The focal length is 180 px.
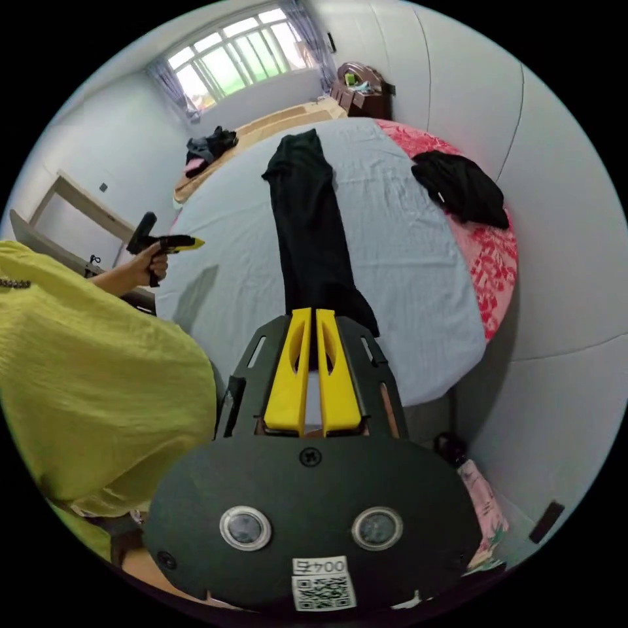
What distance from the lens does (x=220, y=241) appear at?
2.045 ft

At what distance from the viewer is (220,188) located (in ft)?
2.524

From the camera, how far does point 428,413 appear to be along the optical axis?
1072mm

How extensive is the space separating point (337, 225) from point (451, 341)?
1.427 ft

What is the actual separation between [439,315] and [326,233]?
37.3 centimetres

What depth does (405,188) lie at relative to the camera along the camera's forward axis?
484mm

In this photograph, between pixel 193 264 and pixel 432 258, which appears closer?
pixel 432 258

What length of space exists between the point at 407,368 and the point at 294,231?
19.18 inches

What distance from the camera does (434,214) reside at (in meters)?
0.435

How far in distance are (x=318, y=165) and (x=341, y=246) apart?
1.471ft

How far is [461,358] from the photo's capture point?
332mm

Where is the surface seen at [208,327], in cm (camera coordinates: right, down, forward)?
(-34.4, 2.6, 52.8)

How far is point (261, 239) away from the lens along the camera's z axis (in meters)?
0.561

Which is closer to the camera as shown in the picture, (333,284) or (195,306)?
(333,284)

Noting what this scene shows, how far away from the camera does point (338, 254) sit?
46.8 centimetres

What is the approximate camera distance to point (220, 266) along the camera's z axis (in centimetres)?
58.4

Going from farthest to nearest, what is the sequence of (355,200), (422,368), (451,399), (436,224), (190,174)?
(190,174) → (451,399) → (355,200) → (436,224) → (422,368)

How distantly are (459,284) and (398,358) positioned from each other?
250 mm

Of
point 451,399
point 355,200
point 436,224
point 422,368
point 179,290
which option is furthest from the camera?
point 451,399

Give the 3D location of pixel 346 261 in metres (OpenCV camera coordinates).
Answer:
(0.081, -0.148, 0.457)

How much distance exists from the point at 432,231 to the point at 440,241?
0.039m

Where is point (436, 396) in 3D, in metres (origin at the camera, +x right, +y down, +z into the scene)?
(0.271, 0.171, 0.333)
